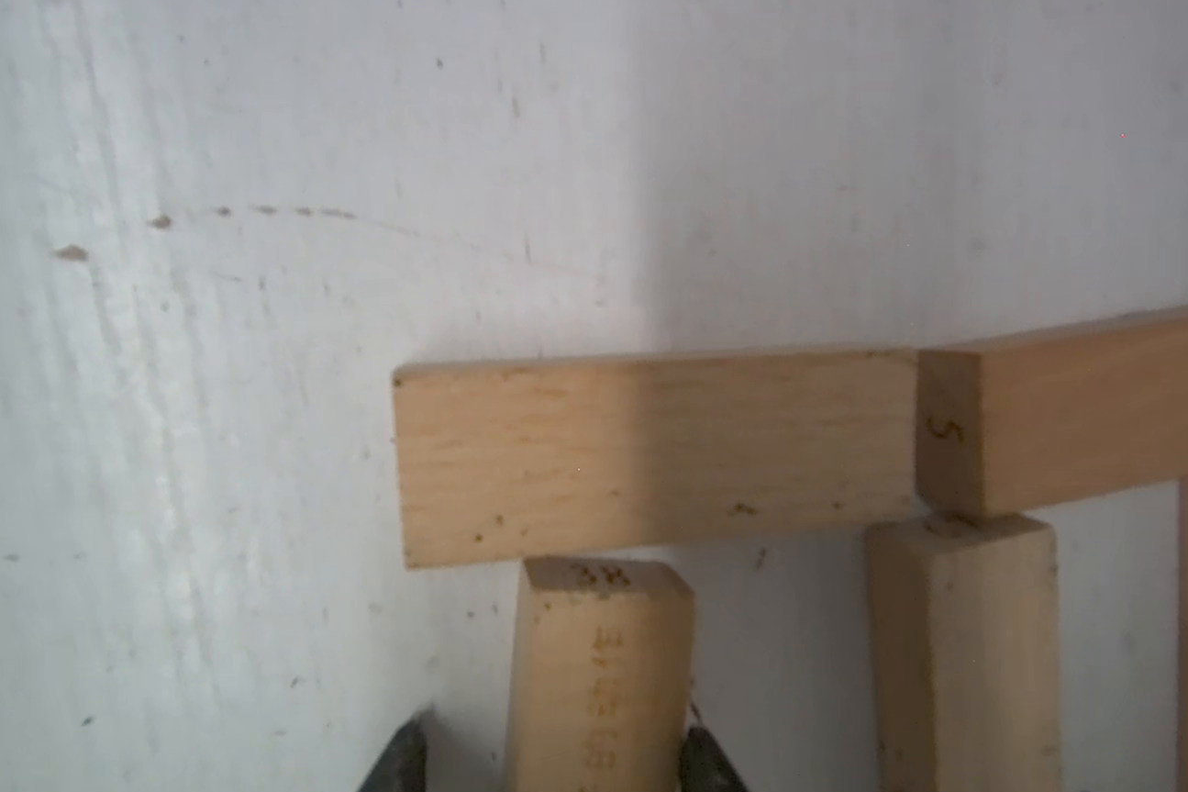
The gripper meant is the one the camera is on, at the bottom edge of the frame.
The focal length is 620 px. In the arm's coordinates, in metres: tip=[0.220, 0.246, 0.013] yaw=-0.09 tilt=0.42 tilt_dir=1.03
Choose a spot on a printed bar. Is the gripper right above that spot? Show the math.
Printed bar: at (593, 630)
Going straight down, the gripper lands at: (543, 767)
Offset right in the image ≈ 0.005 m
Offset up in the image ≈ 0.025 m
Image right, in the arm's axes = (cos(yaw), sin(yaw)) = (cos(-0.09), sin(-0.09)) = (0.996, -0.090)
Image up, in the arm's axes = (-sin(yaw), cos(yaw)) = (0.090, 0.996)
Move = offset right × image right + offset up × image up = 0.005 × (0.996, -0.090) + 0.025 × (0.090, 0.996) = (0.007, 0.024) m
New position = tip + move = (0.220, 0.246) + (0.007, 0.024) = (0.227, 0.270) m
Distance to move = √(0.007² + 0.024²) = 0.025 m
Lined up (within 0.02 m)? 0.025 ≥ 0.02, so no
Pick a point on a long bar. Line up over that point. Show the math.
Long bar: at (653, 457)
Going straight down, the gripper lands at: (543, 767)
Offset right in the image ≈ 0.014 m
Offset up in the image ≈ 0.046 m
Image right, in the arm's axes = (cos(yaw), sin(yaw)) = (cos(-0.09), sin(-0.09)) = (0.996, -0.090)
Image up, in the arm's axes = (-sin(yaw), cos(yaw)) = (0.090, 0.996)
Move = offset right × image right + offset up × image up = 0.014 × (0.996, -0.090) + 0.046 × (0.090, 0.996) = (0.018, 0.045) m
New position = tip + move = (0.220, 0.246) + (0.018, 0.045) = (0.238, 0.291) m
Distance to move = √(0.018² + 0.045²) = 0.048 m
Lined up to begin with (within 0.02 m)? 0.048 ≥ 0.02, so no
